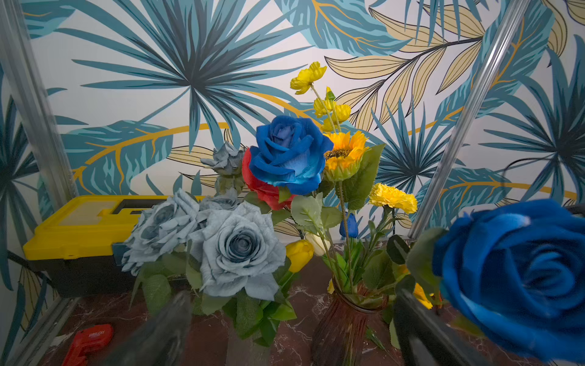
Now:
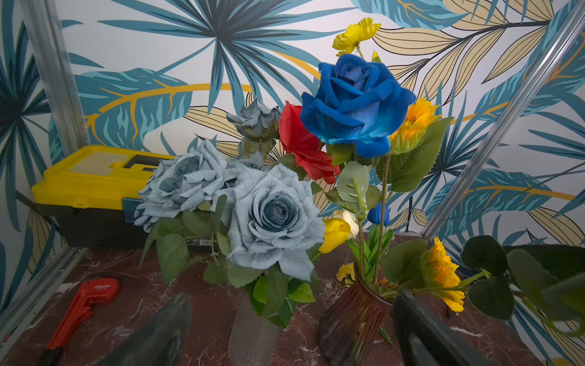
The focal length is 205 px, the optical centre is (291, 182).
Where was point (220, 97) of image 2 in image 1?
[200, 136]
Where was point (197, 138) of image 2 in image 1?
[182, 176]
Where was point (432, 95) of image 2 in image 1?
[394, 109]
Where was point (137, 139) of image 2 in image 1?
[124, 184]
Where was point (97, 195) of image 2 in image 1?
[87, 244]
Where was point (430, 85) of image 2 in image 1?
[391, 101]
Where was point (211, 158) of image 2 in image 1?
[185, 204]
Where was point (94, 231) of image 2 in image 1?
[86, 280]
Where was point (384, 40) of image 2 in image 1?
[342, 69]
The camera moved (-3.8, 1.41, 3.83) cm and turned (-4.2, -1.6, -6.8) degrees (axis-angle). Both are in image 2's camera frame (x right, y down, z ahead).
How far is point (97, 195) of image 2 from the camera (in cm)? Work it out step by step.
In image 1: (87, 244)
Lens distortion: small
Corrected for the turn = (87, 244) rotated by (4.2, 1.6, 6.8) degrees = (96, 203)
Parallax in y = 203 - 195 = 8 px, too small to triangulate
Estimated depth ≈ 39.9 cm
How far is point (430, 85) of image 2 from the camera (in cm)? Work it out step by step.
In image 1: (391, 101)
Lens distortion: small, but non-square pixels can throw off triangulation
Estimated depth ≈ 60.2 cm
